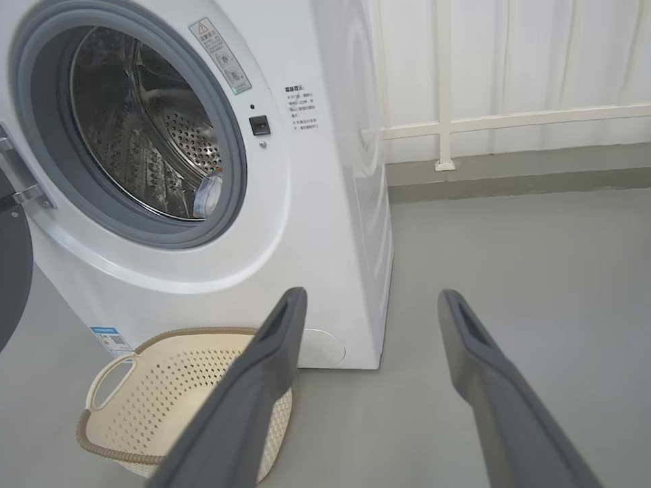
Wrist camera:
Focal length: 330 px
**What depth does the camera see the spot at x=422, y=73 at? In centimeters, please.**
107.2 cm

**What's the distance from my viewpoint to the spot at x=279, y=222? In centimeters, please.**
48.2 cm

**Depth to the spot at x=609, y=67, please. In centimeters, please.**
93.7 cm

